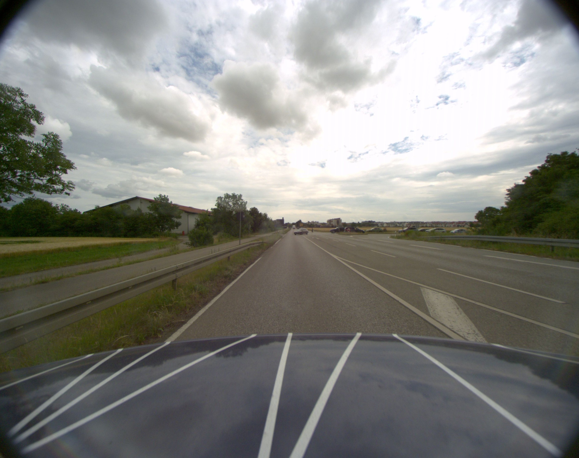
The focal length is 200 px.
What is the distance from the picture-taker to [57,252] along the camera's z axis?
18463 mm

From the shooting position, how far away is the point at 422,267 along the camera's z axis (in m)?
7.80

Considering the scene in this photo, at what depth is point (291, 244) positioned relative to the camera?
20.9 metres

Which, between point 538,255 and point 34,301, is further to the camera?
point 538,255

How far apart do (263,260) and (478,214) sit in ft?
262

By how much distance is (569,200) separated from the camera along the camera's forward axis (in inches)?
569

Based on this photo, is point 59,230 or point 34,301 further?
point 59,230

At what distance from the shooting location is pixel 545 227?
13.3m

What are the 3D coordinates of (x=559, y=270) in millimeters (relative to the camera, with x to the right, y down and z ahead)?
(9000, 1303, 6813)

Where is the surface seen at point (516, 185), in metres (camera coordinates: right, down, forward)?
(27.40, -5.60, 24.68)

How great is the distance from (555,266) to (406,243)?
10.1 meters

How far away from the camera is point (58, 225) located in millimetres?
39265

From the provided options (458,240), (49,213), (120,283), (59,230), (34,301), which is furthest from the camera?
(59,230)

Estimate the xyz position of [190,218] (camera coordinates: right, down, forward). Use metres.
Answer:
(-26.93, -3.46, 54.66)

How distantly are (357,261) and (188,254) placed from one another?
12083mm

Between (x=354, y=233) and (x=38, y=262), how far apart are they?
37948mm

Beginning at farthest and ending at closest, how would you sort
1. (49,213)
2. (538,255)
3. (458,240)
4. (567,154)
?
(49,213) → (567,154) → (458,240) → (538,255)

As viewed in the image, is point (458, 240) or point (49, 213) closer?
point (458, 240)

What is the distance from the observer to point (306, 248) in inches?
646

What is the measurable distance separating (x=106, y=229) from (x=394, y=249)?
166ft

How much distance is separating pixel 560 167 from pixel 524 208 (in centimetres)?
673

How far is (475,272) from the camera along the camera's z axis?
22.7 ft

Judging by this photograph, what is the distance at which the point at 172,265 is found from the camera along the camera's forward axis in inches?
419
